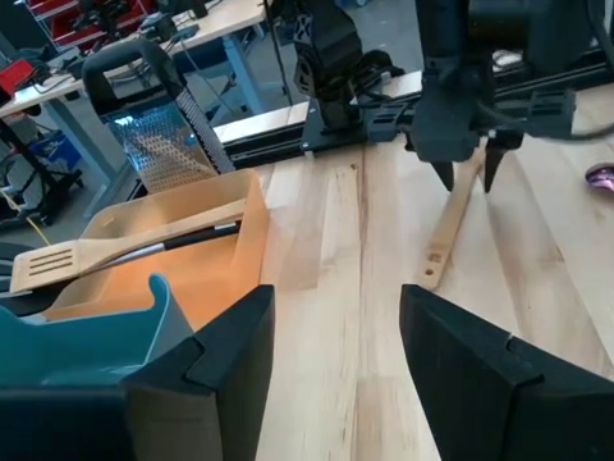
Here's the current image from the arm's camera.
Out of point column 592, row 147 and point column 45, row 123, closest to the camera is point column 592, row 147.
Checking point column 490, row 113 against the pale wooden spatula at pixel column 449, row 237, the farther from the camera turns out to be the pale wooden spatula at pixel column 449, row 237.
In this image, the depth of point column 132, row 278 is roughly 21.8 inches.
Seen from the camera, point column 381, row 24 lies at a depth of 135.1 inches.
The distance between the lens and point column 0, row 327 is 16.4 inches.
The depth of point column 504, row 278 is 14.8 inches.
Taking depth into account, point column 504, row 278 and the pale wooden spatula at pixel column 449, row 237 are 2.8 inches apart.
